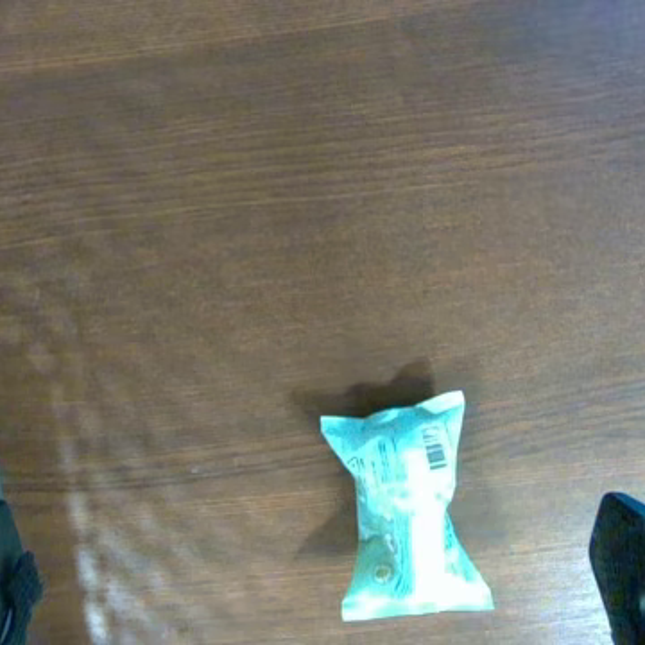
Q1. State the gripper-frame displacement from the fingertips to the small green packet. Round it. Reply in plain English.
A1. Shift 6 cm to the right, 19 cm down and 15 cm forward.

